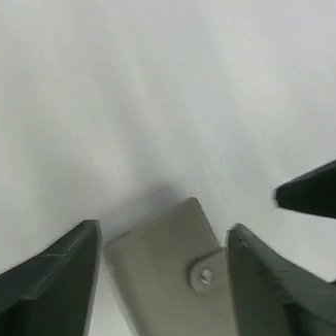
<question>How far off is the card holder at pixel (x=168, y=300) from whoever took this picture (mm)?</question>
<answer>About 263mm.</answer>
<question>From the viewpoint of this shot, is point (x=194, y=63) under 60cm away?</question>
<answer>Yep.</answer>
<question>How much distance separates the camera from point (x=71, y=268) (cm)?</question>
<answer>About 10.8cm.</answer>
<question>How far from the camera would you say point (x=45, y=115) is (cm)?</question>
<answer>About 26.3cm.</answer>
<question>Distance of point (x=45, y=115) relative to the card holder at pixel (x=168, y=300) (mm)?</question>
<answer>About 146mm.</answer>
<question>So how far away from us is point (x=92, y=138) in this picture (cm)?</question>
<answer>About 27.5cm.</answer>
